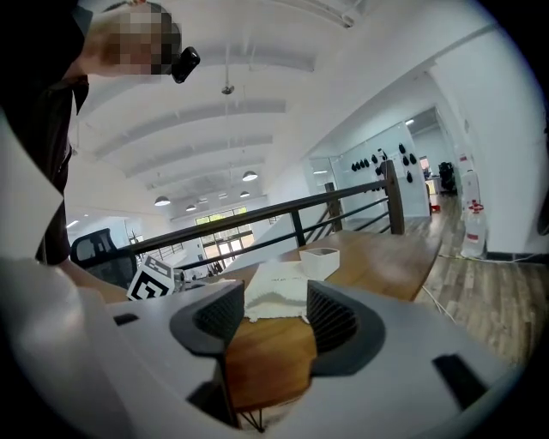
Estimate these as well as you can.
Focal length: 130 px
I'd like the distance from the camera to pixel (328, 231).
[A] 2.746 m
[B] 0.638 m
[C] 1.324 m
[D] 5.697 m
[A] 2.746 m
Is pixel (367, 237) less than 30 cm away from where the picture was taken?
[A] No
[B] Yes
[A] No
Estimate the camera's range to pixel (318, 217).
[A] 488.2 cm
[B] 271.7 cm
[B] 271.7 cm
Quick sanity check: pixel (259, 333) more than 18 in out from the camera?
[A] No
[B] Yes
[A] No
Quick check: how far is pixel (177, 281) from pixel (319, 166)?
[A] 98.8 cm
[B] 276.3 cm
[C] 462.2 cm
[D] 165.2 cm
[C] 462.2 cm
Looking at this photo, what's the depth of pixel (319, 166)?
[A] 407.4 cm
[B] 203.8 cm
[A] 407.4 cm
